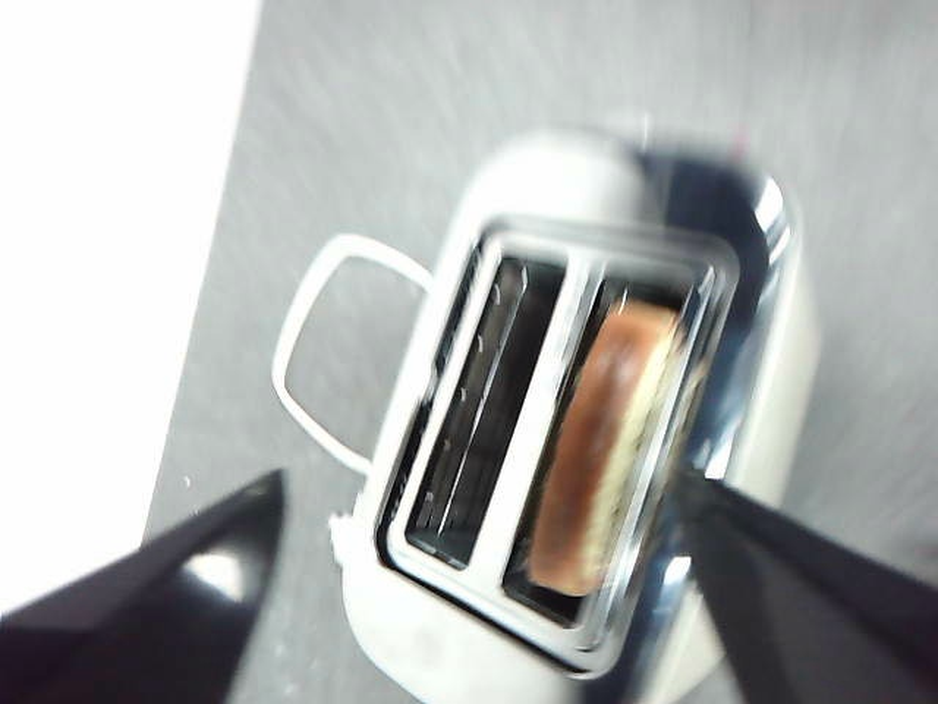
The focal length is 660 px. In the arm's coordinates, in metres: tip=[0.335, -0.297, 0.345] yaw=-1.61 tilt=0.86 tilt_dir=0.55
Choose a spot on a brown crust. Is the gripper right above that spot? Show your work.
Brown crust: at (630, 333)
Spot straight below the gripper: (788, 556)
Error right in the image ≈ -0.007 m
Error up in the image ≈ 0.069 m
Image right, in the arm's axes = (cos(yaw), sin(yaw)) = (cos(-1.61), sin(-1.61)) = (-0.039, -0.999)
Image up, in the arm's axes = (-sin(yaw), cos(yaw)) = (0.999, -0.039)
Move = error right · image right + error up · image up = -0.007 · (-0.039, -0.999) + 0.069 · (0.999, -0.039) = (0.069, 0.004) m
Goal = tip + move = (0.335, -0.297) + (0.069, 0.004) = (0.404, -0.293) m
Distance to move = √(0.069² + 0.004²) = 0.069 m
Lined up (within 0.02 m)? 0.069 ≥ 0.02, so no
